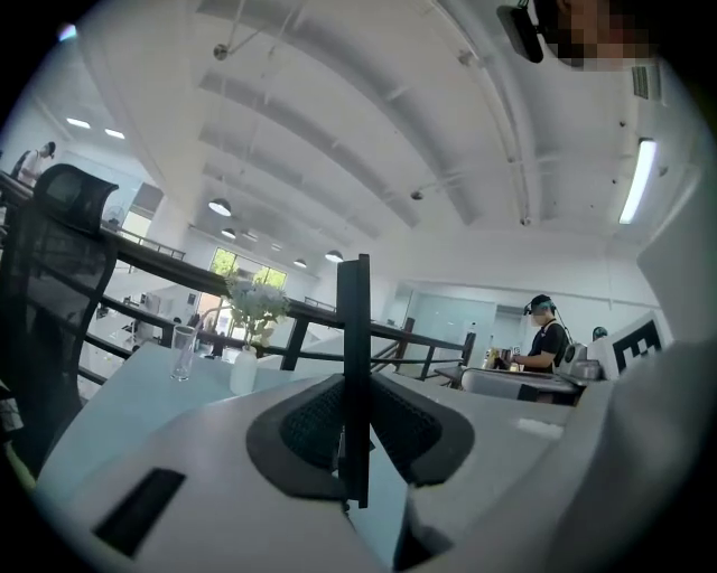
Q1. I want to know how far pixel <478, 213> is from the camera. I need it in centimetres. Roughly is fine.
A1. 290cm

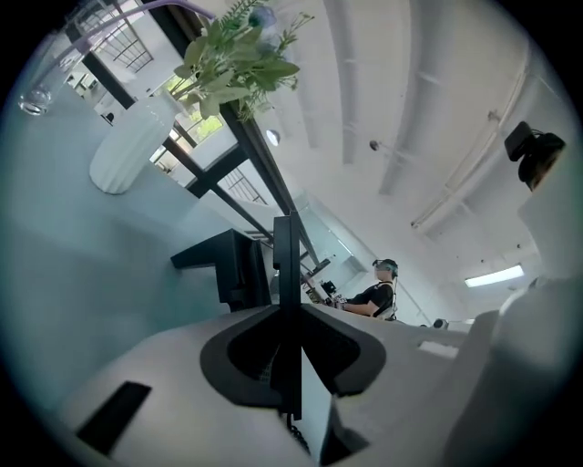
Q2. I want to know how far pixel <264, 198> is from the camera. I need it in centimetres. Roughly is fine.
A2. 452cm

